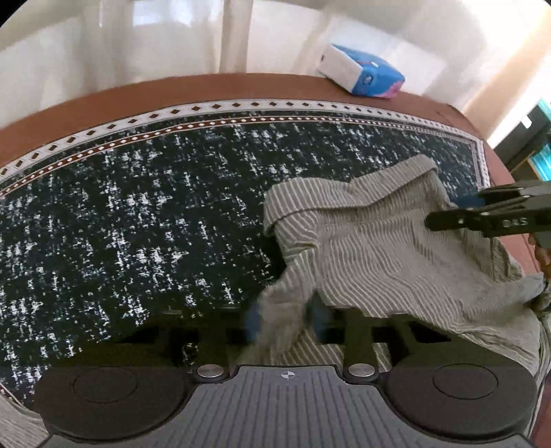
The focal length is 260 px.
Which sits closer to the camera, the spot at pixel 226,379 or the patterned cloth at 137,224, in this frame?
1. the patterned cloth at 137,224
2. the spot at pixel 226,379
2.
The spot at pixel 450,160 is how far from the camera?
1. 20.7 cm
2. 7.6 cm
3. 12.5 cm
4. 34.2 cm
4.
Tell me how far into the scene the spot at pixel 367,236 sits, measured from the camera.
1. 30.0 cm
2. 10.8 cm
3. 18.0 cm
3.
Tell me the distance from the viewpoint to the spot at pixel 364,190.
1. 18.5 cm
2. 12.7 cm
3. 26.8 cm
1.
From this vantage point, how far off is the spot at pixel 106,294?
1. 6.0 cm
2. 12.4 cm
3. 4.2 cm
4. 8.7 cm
2.
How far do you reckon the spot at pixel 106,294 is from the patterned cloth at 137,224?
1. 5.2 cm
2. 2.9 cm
1.
